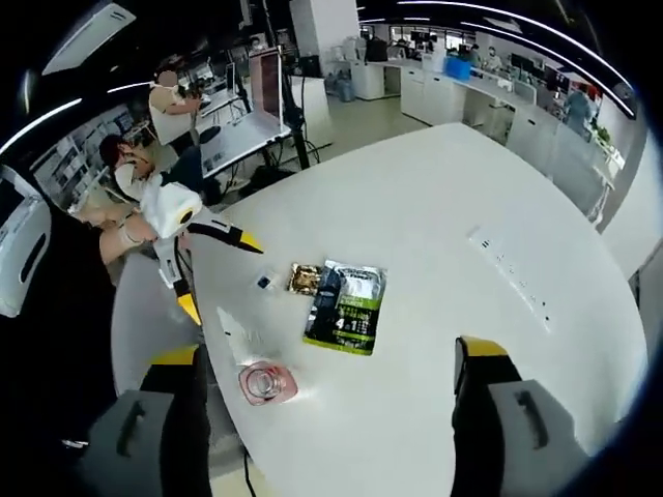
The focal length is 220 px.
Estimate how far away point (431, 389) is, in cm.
25.1
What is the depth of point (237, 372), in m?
0.30
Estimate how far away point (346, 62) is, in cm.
270.6
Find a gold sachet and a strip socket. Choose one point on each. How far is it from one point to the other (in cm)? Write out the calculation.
Gold sachet: pixel (304, 276), depth ≈ 40.3 cm
Strip socket: pixel (509, 271), depth ≈ 33.5 cm
Difference in the image plane ≈ 41.7 cm
Depth difference = 40.3 - 33.5 = 6.8 cm
Straight-line distance = sqrt(difference in the image plane^2 + depth difference^2) = sqrt(41.7^2 + 6.8^2) = 42.3 cm
